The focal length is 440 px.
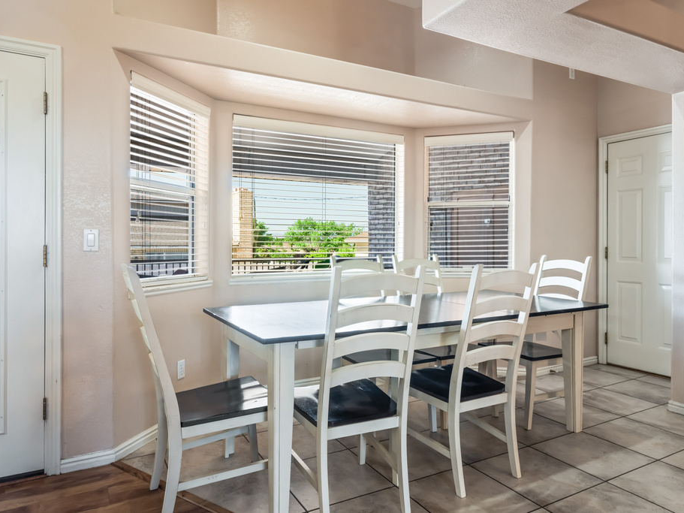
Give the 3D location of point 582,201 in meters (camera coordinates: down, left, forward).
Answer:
(-0.52, -2.26, 4.11)

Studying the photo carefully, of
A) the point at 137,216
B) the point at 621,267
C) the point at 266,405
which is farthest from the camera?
the point at 621,267

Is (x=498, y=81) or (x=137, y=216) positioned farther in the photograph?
(x=498, y=81)

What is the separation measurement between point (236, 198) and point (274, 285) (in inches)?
28.2

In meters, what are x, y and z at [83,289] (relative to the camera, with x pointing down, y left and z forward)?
(0.17, 1.31, 2.29)

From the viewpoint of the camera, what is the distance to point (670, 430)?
272 cm

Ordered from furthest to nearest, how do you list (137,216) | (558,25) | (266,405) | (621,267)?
(621,267)
(137,216)
(558,25)
(266,405)

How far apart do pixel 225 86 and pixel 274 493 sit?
2431 millimetres

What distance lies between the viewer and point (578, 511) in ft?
6.13

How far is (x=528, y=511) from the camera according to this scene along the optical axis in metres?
1.88

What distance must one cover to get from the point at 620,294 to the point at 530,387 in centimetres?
201

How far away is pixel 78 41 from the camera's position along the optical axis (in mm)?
2246

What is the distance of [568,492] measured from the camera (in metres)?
2.02

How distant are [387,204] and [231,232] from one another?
1.45m

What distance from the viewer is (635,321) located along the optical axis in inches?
157

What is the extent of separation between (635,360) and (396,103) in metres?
3.17

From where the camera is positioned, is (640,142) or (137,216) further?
(640,142)

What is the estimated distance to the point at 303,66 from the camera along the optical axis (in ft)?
9.47

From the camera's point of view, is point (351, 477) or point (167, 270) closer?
point (351, 477)

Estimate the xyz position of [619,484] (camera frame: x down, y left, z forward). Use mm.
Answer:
(1087, -1324, 2087)

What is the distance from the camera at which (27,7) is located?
2.14 m

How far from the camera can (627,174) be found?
13.2ft

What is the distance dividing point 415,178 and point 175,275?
229cm
